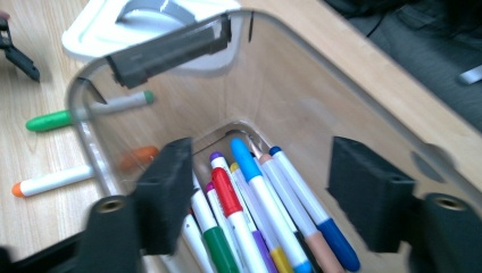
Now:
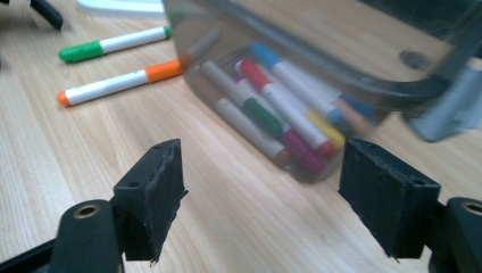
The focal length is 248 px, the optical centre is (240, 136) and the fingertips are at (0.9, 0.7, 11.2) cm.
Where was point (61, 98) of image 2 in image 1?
[16, 191]
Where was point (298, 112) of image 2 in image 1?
out of view
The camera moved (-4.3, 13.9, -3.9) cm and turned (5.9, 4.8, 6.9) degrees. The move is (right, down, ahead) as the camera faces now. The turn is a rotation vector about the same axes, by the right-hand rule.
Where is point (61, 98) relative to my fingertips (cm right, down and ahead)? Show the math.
Same point in image 1: (16, 191)
Lens distortion: small
With the camera's turn undone = (16, 191) rotated by (-5.9, -4.8, -6.9) degrees = (-23, 256)
Disparity in y = 256 − 98 = 158 px
Pixels from centre = 256 − 136 = 120 px
Depth = (focal length × move down − pixels from centre × move ahead) ÷ disparity = (248 × 13.9 − 120 × (-3.9)) ÷ 158 = (3447.2 − (-468)) ÷ 158 = 3915.2 ÷ 158 = 24.8 cm
Right of the camera ≈ -18.1 cm
Down from the camera ≈ -3.9 cm
From the fingertips = (right, down, depth) − fingertips = (-18.1, -3.9, 24.8) − (0.9, 0.7, 11.2) = (-19.0, -4.6, 13.6) cm
Would the fingertips close on that exact spot? no
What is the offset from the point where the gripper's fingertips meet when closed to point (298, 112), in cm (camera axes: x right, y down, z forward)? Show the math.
Same point in image 1: out of view, so can't triangulate
Estimated depth ≈ 16.3 cm
Right of the camera = (x − centre x) × depth ÷ focal length = (298 − 240) × 16.3 ÷ 248 = 3.8 cm
Down from the camera = (y − centre y) × depth ÷ focal length = (112 − 136) × 16.3 ÷ 248 = -1.6 cm
From the fingertips = (right, down, depth) − fingertips = (3.8, -1.6, 16.3) − (0.9, 0.7, 11.2) = (2.9, -2.3, 5.1) cm
Would the fingertips close on that exact spot? no
